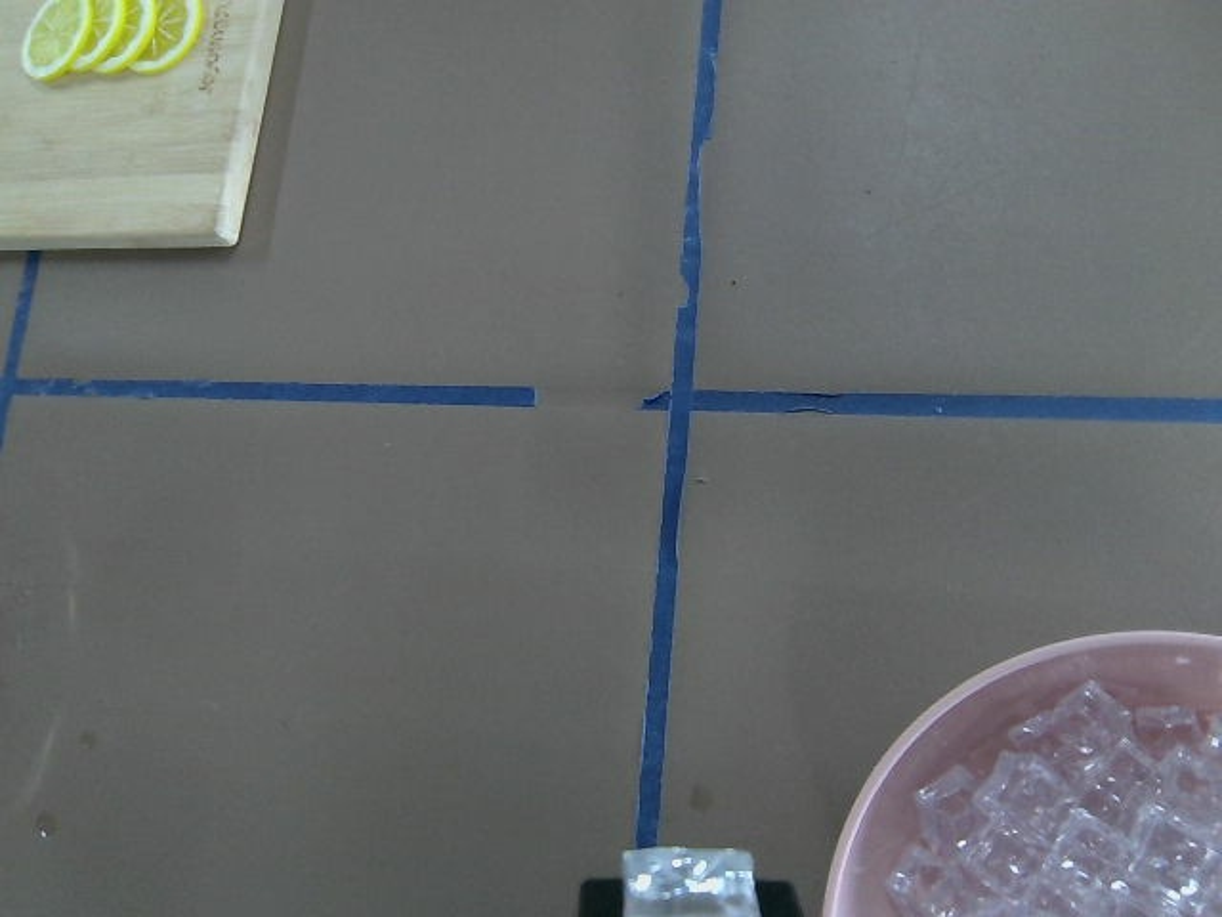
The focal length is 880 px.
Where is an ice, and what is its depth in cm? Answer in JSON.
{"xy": [944, 803], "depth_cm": 32.2}
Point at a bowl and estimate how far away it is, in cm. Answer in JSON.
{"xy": [1142, 667], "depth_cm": 28.5}
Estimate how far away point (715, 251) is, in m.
0.426
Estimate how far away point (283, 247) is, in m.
0.487
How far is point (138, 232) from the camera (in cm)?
49.3
